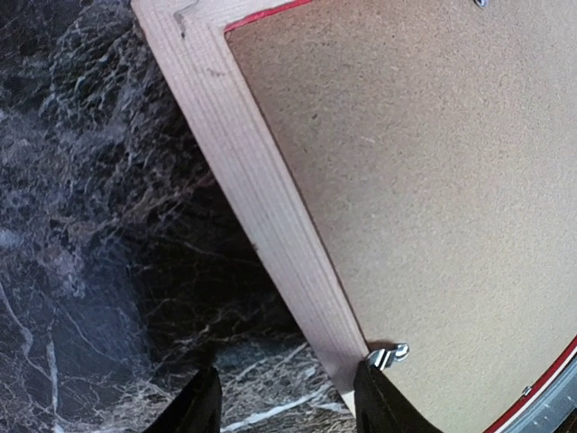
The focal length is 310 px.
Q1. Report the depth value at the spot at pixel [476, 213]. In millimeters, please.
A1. approximately 103 mm

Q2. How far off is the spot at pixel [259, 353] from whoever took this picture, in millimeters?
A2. approximately 105 mm

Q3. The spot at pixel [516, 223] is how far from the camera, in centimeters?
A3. approximately 11.1 cm

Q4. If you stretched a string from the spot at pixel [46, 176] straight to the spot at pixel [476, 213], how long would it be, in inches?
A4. approximately 5.8 in

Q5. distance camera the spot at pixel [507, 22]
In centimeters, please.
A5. approximately 8.6 cm

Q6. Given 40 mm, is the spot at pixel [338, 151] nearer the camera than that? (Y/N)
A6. N

